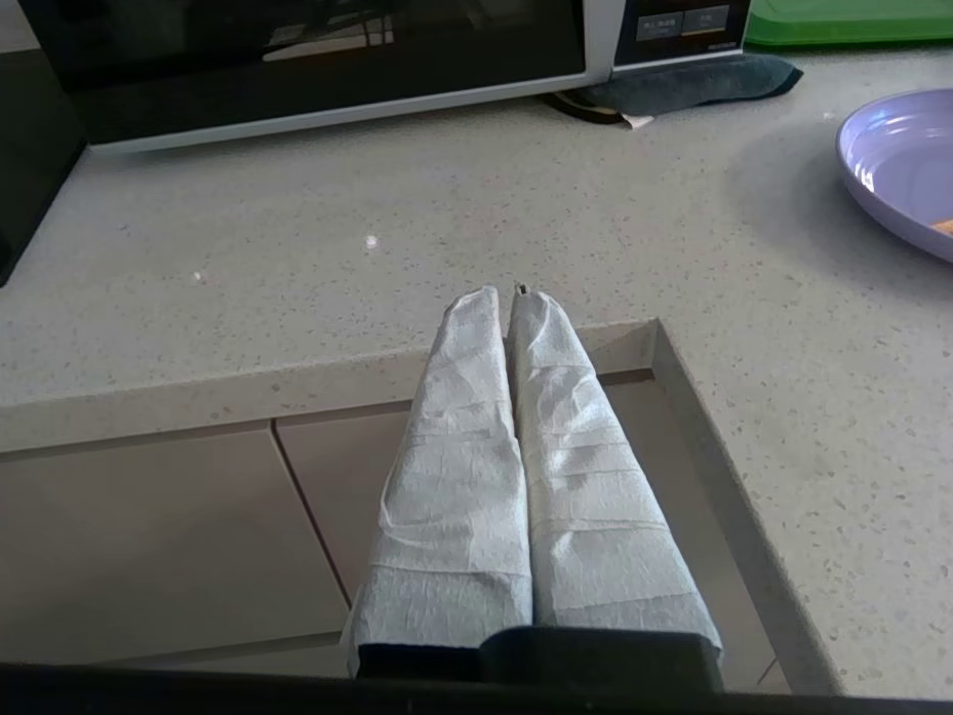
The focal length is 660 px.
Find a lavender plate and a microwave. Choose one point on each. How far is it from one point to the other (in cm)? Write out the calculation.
Lavender plate: at (923, 138), depth ≈ 41.1 cm
Microwave: at (199, 60), depth ≈ 44.1 cm
Gap in the image plane ≈ 46.8 cm
Depth gap = 44.1 − 41.1 = 3.0 cm
Total distance = √(gap in the image plane² + depth gap²) = √(46.8² + 3.0²) = 46.9 cm
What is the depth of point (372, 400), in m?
0.355
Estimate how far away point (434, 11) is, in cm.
43.8
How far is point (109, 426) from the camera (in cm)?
34.9
